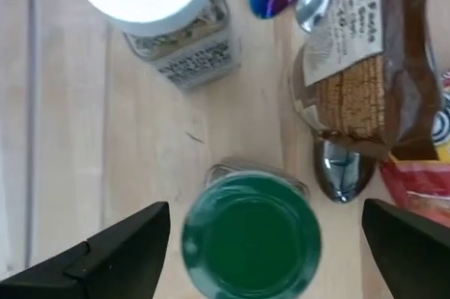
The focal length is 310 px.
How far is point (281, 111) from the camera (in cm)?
20.2
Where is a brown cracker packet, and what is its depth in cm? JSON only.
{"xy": [370, 67], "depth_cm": 10.1}
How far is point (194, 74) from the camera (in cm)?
16.8
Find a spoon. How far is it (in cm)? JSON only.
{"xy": [344, 167], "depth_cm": 17.8}
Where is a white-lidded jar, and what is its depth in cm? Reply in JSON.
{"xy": [166, 22], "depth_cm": 9.8}
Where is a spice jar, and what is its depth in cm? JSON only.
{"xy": [251, 239], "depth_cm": 9.3}
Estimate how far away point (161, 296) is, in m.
0.207
